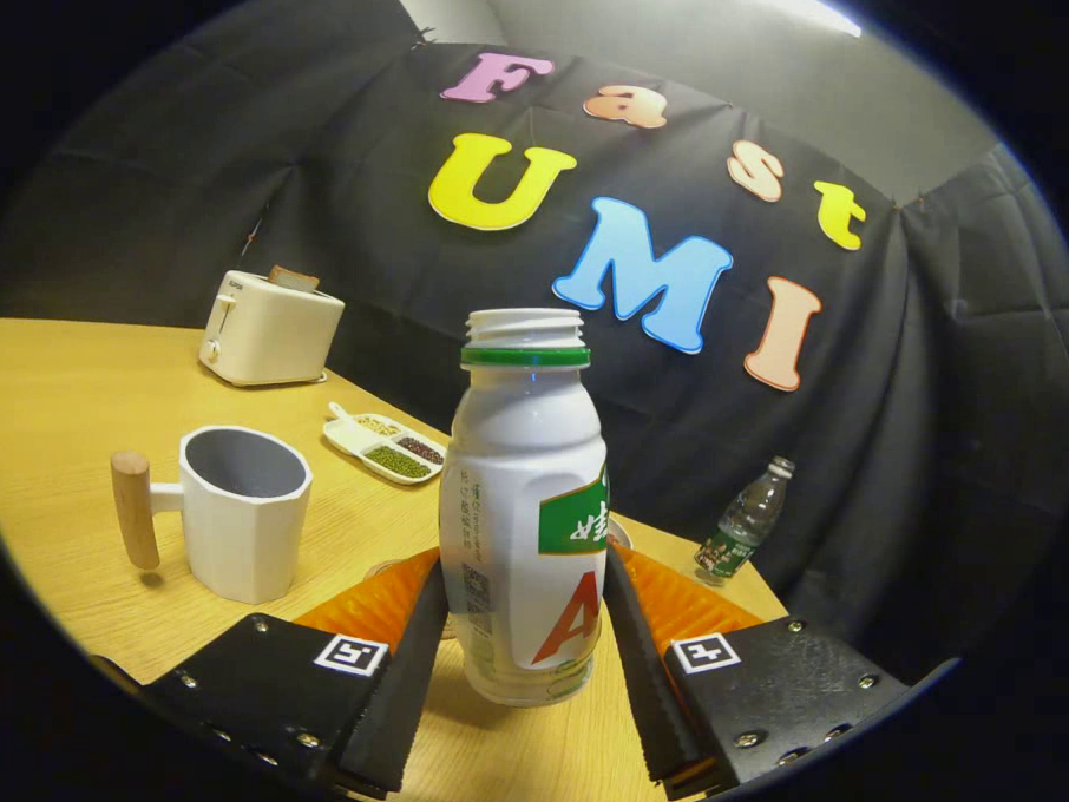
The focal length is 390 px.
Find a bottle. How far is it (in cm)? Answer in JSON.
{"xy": [526, 457], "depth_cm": 9.4}
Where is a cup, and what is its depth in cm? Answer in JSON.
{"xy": [237, 539], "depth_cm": 13.8}
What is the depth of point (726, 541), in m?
0.357
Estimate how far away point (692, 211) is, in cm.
67.6
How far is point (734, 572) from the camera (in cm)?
35.6
